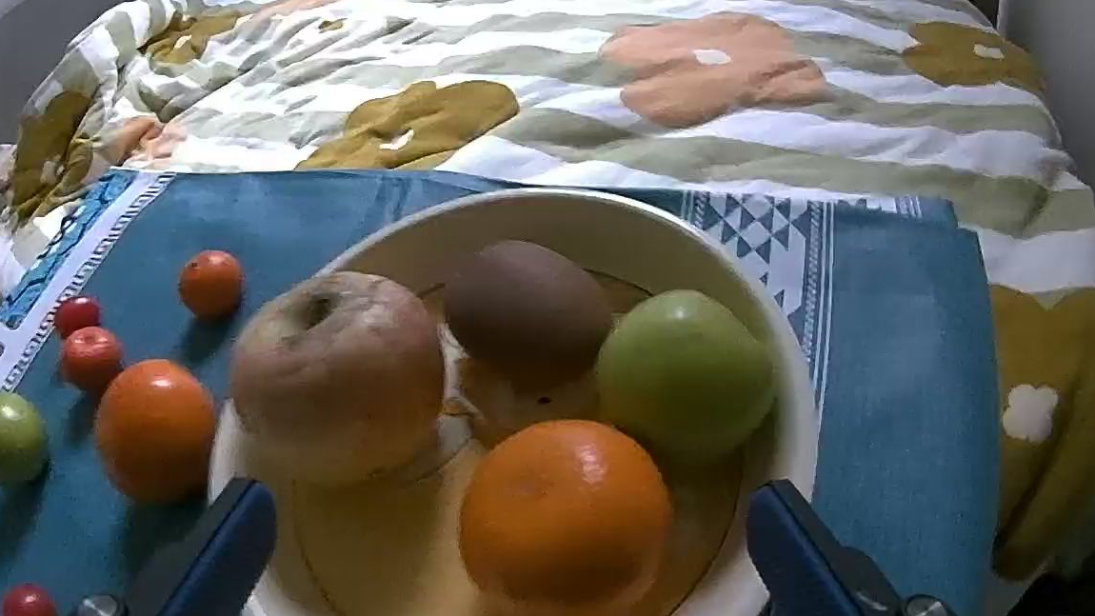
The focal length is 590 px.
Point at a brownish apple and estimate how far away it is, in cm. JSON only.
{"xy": [339, 377], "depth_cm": 15.9}
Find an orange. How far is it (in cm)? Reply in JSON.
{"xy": [564, 511], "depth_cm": 13.2}
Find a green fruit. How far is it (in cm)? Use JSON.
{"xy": [685, 372], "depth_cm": 15.1}
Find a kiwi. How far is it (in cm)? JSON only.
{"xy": [527, 310], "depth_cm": 19.1}
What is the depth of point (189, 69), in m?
1.014
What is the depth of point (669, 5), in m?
0.756
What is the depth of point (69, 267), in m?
0.375
